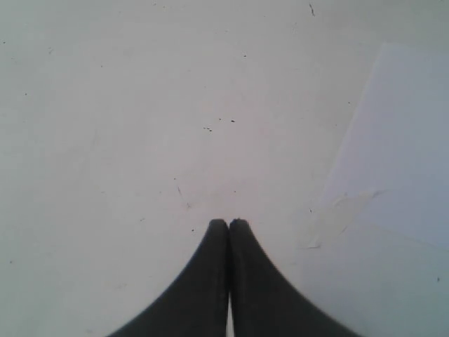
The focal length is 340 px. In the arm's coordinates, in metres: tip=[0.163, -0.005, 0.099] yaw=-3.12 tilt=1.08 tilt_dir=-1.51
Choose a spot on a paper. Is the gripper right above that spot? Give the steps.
Paper: pixel (400, 140)
Going straight down, the gripper lands at: (240, 333)
Gap right in the picture ≈ 0.136 m
Gap up in the picture ≈ 0.140 m
Picture right, in the arm's axes = (cos(yaw), sin(yaw)) = (cos(-3.12), sin(-3.12)) = (-1.000, -0.022)
Picture up, in the arm's axes = (-sin(yaw), cos(yaw)) = (0.022, -1.000)
Move = gap right × picture right + gap up × picture up = 0.136 × (-1.000, -0.022) + 0.140 × (0.022, -1.000) = (-0.133, -0.143) m
Goal = tip + move = (0.163, -0.005) + (-0.133, -0.143) = (0.030, -0.148) m
Length of the move = √((-0.133)² + (-0.143)²) = 0.195 m
Lined up (within 0.02 m)? 0.195 ≥ 0.02, so no
